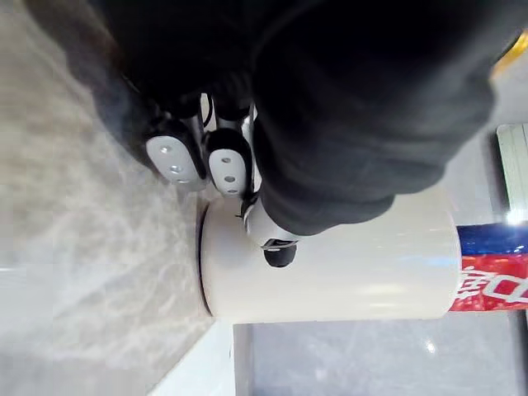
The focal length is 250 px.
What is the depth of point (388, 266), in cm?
15.2
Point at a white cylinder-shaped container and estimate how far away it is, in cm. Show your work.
Position in the image: (389, 267)
Endpoints: (201, 264), (460, 251)
Size in pixels = sqrt((460 - 201)**2 + (264 - 251)**2) = 259 px
Actual size ~ 14.9 cm
Distance from the camera = focal length * actual size / size in pixels = 250 * 14.9 / 259 = 14.4 cm
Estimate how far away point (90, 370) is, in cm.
7.1
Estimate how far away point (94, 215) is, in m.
0.08
